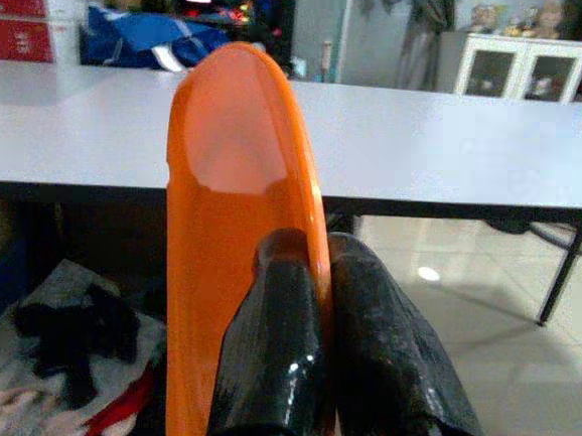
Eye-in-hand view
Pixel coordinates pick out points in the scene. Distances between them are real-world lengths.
I'm wondering how far the point at (113, 281) is from the point at (179, 192). Answer: Best guess: 32.6 in.
What's the distance from my viewpoint to the point at (179, 192)? Answer: Depth: 8.2 in.
how far is it the point at (20, 383) to the point at (83, 175) Answer: About 19.5 in.
How far is the point at (136, 59) beyond the point at (64, 384) as seen from the camera? Answer: Looks like 13.2 in.
Checking: how far is the point at (64, 384) from the point at (136, 59)? Answer: Approximately 29.7 in.
Guess how far the point at (83, 175) is from the lens. Answer: About 14.2 in from the camera.
Is the point at (20, 383) or is the point at (113, 281) the farther one from the camera? Answer: Looks like the point at (113, 281).
